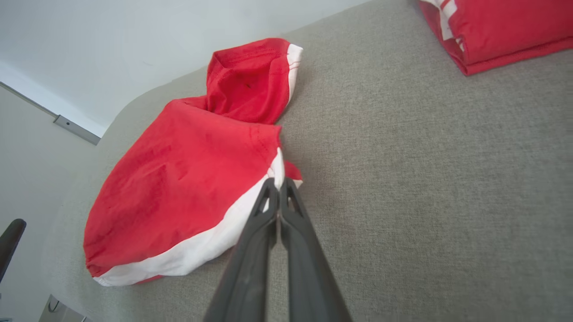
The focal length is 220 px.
Prompt: I'm trying to figure out how much farther back the spot at 105,293 is than the spot at 415,308. Any idea? (in cm)
Response: approx. 11.1 cm

Prompt: Tell me the distance from the viewpoint to the spot at 388,129. (in cm)
Response: approx. 15.5 cm

Prompt: How far is the spot at 382,18 from where the picture was taken? (in cm)
Response: approx. 22.5 cm

